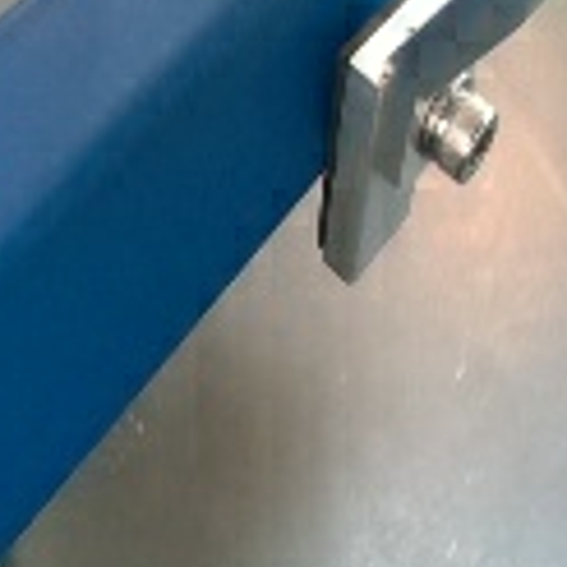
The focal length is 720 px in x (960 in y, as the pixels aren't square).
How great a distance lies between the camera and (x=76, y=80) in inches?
3.72

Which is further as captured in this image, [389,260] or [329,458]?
[389,260]

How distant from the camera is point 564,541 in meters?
0.251

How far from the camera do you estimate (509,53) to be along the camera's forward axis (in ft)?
1.172

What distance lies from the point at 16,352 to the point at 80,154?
0.068 feet

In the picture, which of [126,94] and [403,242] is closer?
[126,94]

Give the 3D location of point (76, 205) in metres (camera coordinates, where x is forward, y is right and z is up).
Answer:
(0.089, -0.026, 0.007)

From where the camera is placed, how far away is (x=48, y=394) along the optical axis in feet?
0.314

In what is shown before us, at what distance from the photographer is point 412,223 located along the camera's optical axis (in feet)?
1.009

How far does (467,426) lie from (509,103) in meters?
0.132

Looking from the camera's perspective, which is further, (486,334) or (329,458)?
(486,334)

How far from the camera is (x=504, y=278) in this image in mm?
298

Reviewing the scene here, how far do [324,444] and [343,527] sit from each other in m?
0.024

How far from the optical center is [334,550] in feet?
0.801

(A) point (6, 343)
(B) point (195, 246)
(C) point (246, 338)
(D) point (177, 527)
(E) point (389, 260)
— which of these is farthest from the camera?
(E) point (389, 260)

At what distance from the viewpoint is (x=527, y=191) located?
1.046ft

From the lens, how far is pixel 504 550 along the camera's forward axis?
0.248 m

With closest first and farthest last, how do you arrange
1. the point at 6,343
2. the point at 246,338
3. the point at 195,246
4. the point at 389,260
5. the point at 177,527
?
the point at 6,343
the point at 195,246
the point at 177,527
the point at 246,338
the point at 389,260

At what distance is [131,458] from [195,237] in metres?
0.158

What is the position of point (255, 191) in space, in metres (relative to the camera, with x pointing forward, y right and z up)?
(0.118, -0.005, 0.011)

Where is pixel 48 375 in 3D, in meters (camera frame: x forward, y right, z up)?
(0.095, -0.032, -0.009)

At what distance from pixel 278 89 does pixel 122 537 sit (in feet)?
0.538
